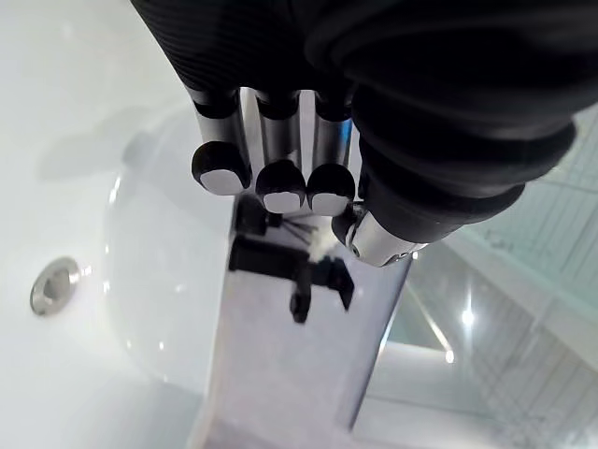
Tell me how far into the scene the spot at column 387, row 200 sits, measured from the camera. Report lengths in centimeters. 7.8 centimeters
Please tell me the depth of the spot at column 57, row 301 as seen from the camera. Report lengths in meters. 0.290 meters
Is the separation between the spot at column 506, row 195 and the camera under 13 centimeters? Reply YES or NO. YES
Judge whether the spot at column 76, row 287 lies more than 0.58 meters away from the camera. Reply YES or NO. NO
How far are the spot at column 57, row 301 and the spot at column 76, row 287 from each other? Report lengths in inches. 0.8 inches
